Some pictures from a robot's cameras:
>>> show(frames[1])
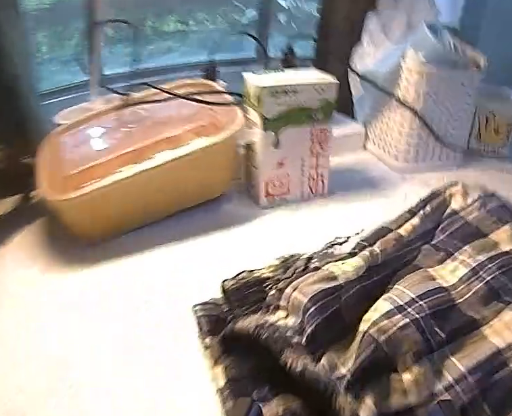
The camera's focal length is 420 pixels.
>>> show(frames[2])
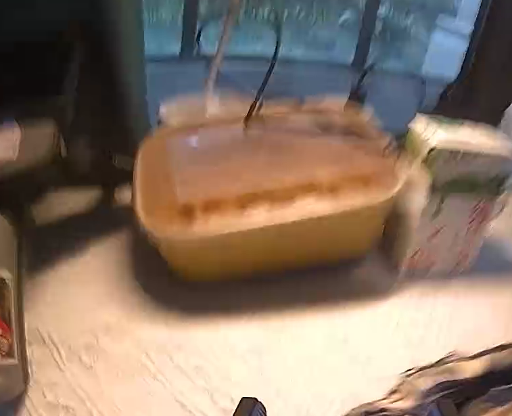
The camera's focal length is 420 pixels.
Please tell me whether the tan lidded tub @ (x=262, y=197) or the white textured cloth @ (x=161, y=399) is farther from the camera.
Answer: The tan lidded tub.
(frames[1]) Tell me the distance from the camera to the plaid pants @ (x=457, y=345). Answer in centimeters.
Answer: Around 15.5 centimetres.
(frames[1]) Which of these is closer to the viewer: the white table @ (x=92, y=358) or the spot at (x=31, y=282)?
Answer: The white table @ (x=92, y=358).
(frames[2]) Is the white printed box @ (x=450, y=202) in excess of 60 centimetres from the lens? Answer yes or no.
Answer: No.
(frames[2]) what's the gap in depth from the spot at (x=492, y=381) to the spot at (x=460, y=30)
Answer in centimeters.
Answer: Around 172.4 centimetres.
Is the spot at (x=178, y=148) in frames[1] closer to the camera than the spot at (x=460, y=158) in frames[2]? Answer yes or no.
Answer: No.
